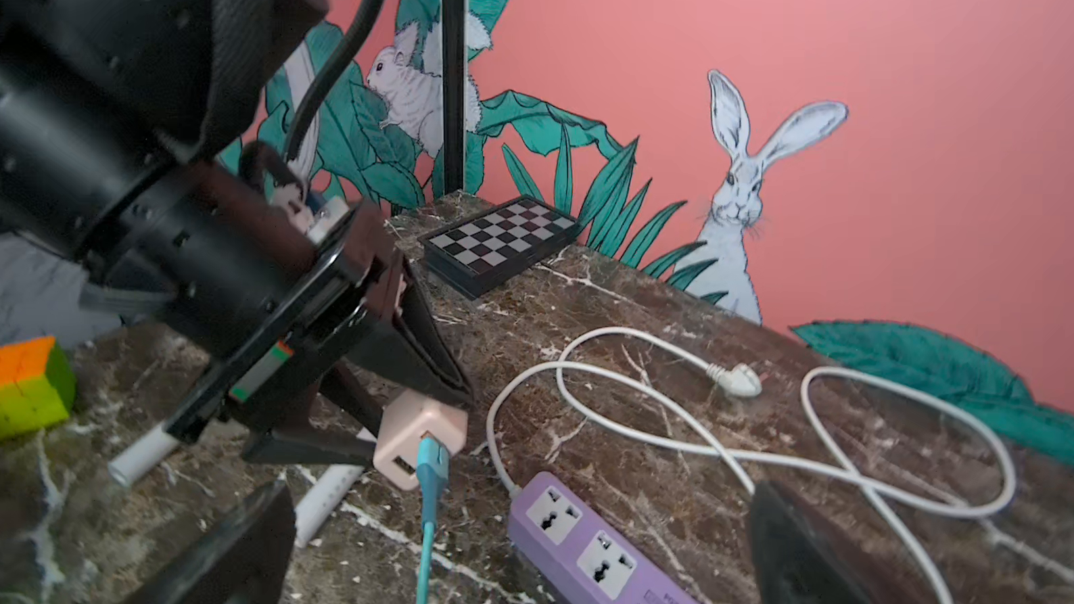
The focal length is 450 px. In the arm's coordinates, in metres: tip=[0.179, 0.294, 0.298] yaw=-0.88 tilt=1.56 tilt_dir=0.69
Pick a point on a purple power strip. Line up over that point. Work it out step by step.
Purple power strip: pixel (602, 574)
Going straight down, the gripper lands: below the picture
Offset right in the picture ≈ 0.076 m
Offset up in the picture ≈ 0.132 m
Picture right, in the arm's axes = (cos(yaw), sin(yaw)) = (cos(-0.88), sin(-0.88)) = (0.637, -0.771)
Picture up, in the arm's axes = (-sin(yaw), cos(yaw)) = (0.771, 0.637)
Move = offset right × picture right + offset up × picture up = 0.076 × (0.637, -0.771) + 0.132 × (0.771, 0.637) = (0.150, 0.025) m
New position = tip + move = (0.179, 0.294) + (0.150, 0.025) = (0.329, 0.319) m
Length of the move = √(0.150² + 0.025²) = 0.152 m
Already lined up (within 0.02 m)? 0.152 ≥ 0.02, so no
